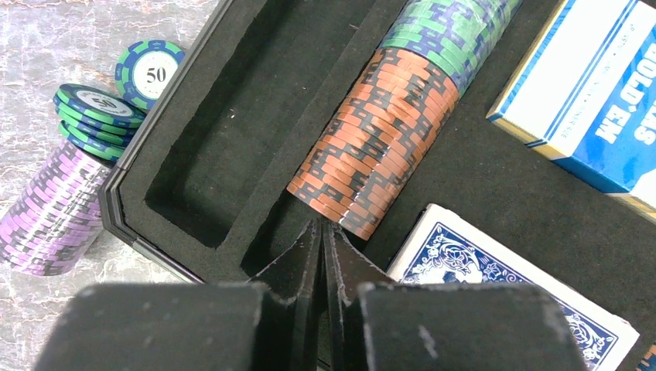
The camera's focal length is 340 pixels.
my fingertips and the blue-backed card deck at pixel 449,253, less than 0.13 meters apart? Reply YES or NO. YES
